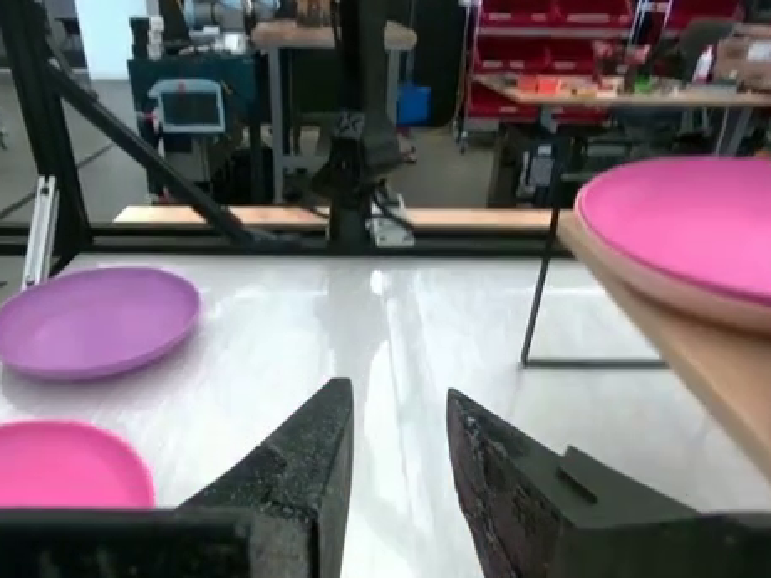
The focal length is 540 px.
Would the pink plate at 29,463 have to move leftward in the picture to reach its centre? no
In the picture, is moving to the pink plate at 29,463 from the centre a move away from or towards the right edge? away from
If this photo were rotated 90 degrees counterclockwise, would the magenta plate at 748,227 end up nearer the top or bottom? top
